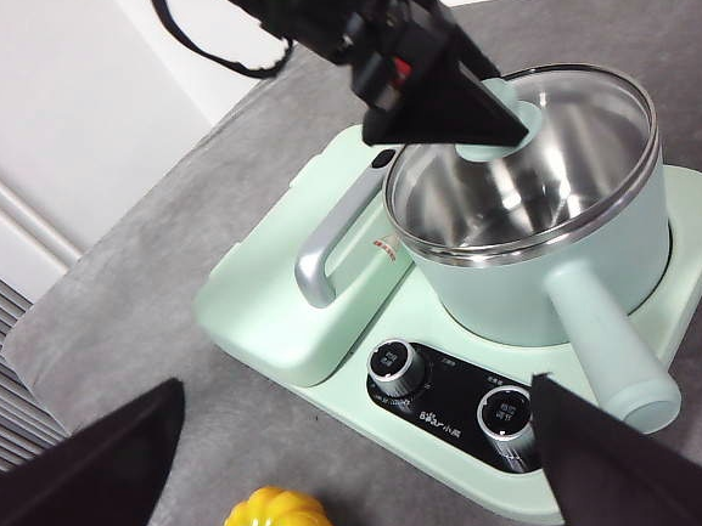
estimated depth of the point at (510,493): 28.4cm
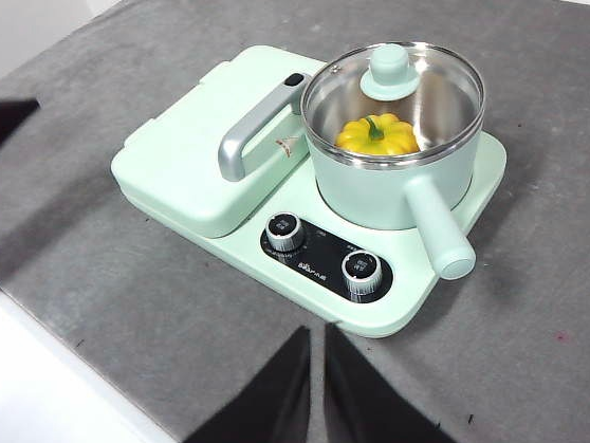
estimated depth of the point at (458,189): 41.6cm
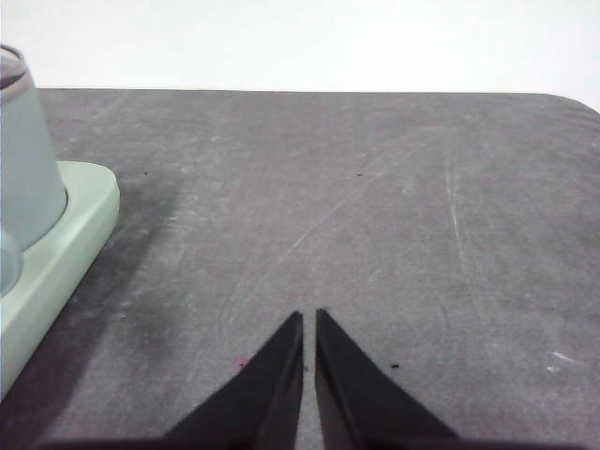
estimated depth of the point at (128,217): 37.3cm
